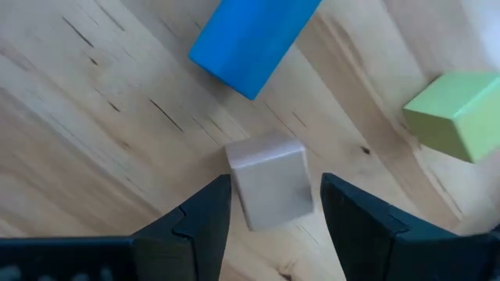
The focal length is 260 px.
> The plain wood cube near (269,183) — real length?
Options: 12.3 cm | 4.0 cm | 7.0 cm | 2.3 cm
4.0 cm
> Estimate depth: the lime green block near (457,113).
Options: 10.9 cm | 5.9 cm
10.9 cm
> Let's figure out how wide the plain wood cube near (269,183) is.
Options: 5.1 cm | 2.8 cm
2.8 cm
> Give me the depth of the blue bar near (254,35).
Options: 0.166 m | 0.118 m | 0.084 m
0.084 m
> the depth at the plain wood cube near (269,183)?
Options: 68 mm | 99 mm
99 mm
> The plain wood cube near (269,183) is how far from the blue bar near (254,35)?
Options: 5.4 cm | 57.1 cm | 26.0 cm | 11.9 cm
5.4 cm
